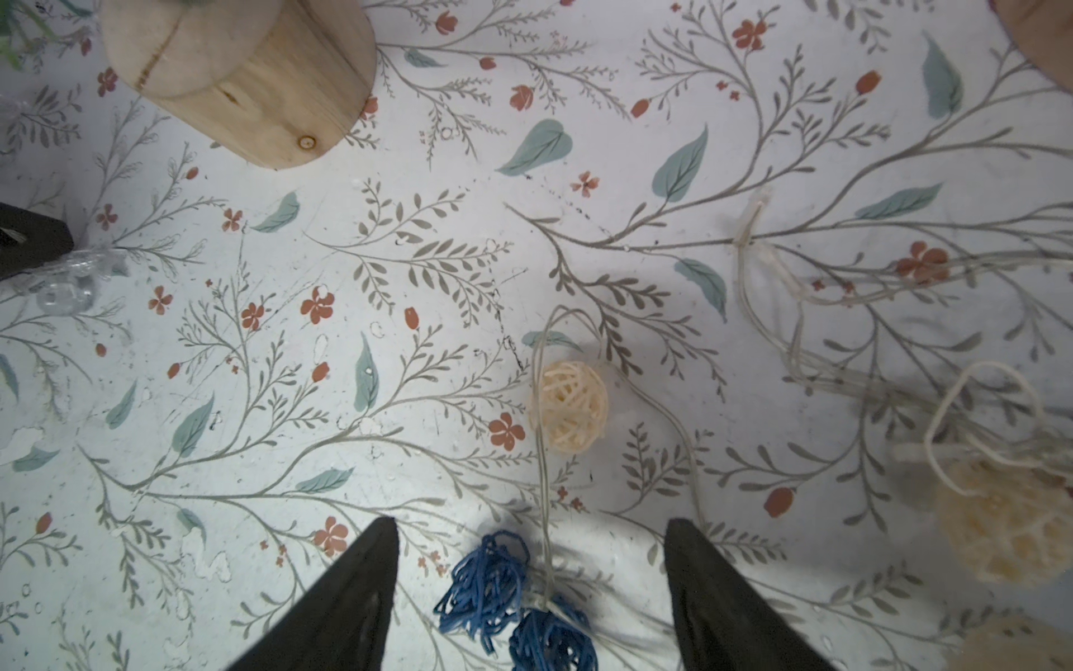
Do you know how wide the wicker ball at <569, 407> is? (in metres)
0.027 meters
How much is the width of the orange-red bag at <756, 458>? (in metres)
no orange-red bag visible
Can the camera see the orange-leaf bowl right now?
no
